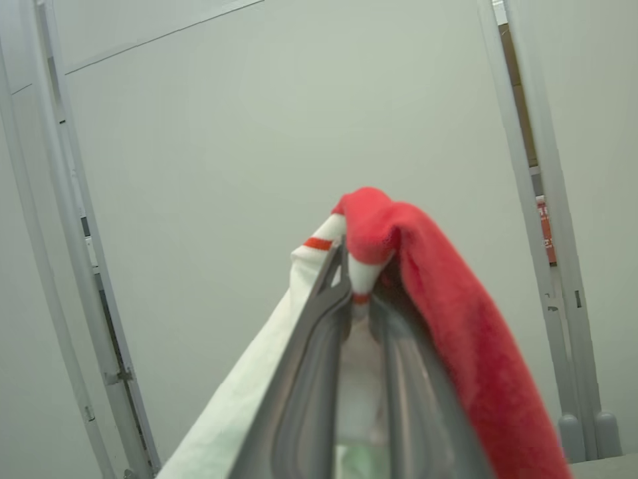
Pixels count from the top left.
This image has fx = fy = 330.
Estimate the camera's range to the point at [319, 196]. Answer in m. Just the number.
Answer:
0.697
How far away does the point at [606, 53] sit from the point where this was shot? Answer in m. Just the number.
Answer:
0.527
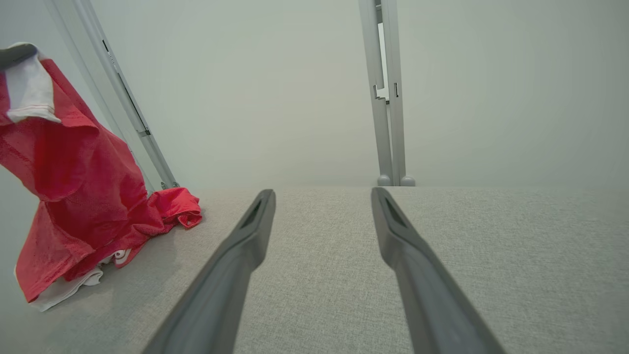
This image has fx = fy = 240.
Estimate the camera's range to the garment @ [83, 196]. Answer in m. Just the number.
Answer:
0.308
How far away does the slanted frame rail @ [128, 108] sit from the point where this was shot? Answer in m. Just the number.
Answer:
0.993
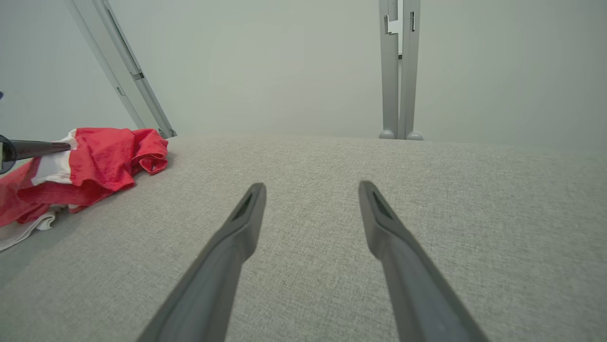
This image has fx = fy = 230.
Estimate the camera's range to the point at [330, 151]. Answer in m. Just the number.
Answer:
0.324
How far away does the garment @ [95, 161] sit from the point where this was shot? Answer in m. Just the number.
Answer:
0.324
